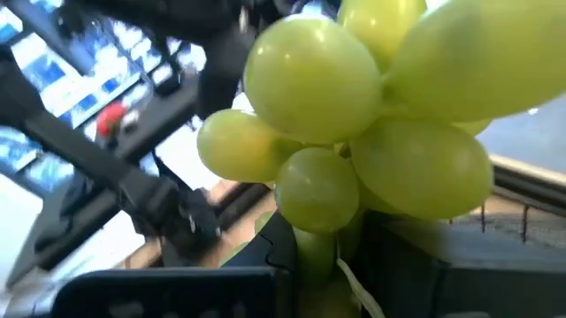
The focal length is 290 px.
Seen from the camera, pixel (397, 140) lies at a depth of 5.9 cm.
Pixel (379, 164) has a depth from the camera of 6.1 cm.
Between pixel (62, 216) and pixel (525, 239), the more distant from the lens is pixel (62, 216).
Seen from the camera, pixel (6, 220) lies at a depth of 237.4 cm.
